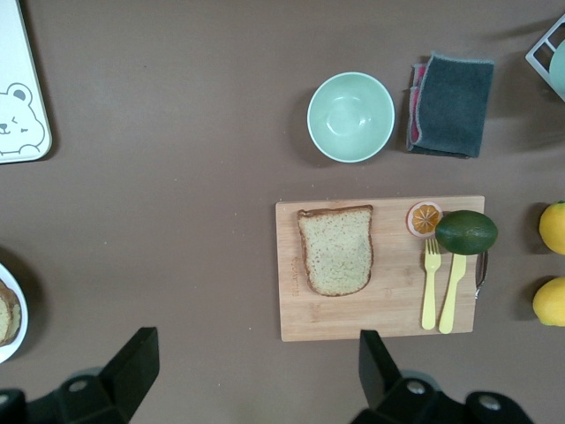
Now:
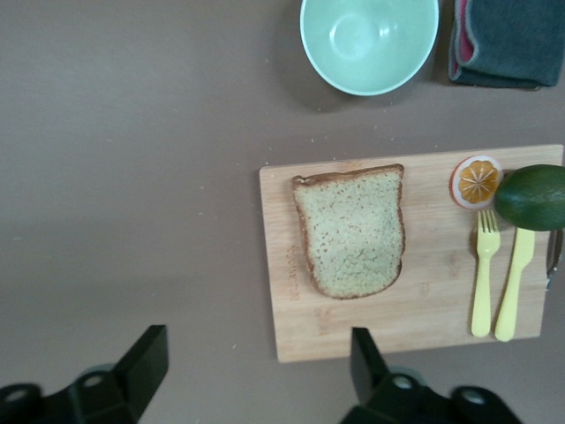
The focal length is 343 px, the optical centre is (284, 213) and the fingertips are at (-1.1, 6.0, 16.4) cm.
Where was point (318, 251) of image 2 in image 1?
[313, 262]
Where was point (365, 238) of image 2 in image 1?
[345, 254]
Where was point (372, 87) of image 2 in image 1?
[352, 156]
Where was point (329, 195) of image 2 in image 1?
[322, 224]
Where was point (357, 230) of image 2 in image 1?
[340, 249]
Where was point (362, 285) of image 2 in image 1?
[343, 287]
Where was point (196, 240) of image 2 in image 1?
[228, 250]
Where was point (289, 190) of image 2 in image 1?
[295, 219]
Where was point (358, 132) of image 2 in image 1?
[344, 182]
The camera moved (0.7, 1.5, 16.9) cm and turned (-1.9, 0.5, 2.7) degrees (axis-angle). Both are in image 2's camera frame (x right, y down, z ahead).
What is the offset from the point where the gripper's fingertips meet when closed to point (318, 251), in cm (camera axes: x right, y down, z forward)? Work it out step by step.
Match in image 1: (313, 262)
Lens distortion: small
With the camera's turn undone = (313, 262) rotated by (1.9, -0.5, -2.7) degrees = (312, 249)
Disparity in x = 312 − 318 = -6 px, too small to triangulate
Depth by eye ≈ 36.9 cm
Right of the camera = (x − centre x) × depth / focal length = (318 − 284) × 36.9 / 343 = 3.7 cm
Down from the camera = (y − centre y) × depth / focal length = (251 − 213) × 36.9 / 343 = 4.1 cm
Offset = (right, down, depth) − fingertips = (3.7, 4.1, 36.9) − (-1.1, 6.0, 16.4) = (4.8, -1.9, 20.5) cm
Between the fingers? no
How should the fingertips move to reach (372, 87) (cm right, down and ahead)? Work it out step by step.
Match in image 1: (352, 156)
Lens distortion: small
With the camera's turn undone = (352, 156) rotated by (1.9, -0.5, -2.7) degrees = (346, 141)
Disparity in y = 141 − 87 = 54 px
Pixels from centre = 141 − 213 = -72 px
Depth = (focal length × move down − pixels from centre × move ahead) / disparity = (343 × 1.5 − (-72) × 16.9) / 54 = (514.5 − (-1216.8)) / 54 = 1731.3 / 54 = 32.1 cm
Right of the camera = (x − centre x) × depth / focal length = (372 − 284) × 32.1 / 343 = 8.2 cm
Down from the camera = (y − centre y) × depth / focal length = (87 − 213) × 32.1 / 343 = -11.8 cm
Offset = (right, down, depth) − fingertips = (8.2, -11.8, 32.1) − (-1.1, 6.0, 16.4) = (9.3, -17.8, 15.7) cm
Between the fingers? no
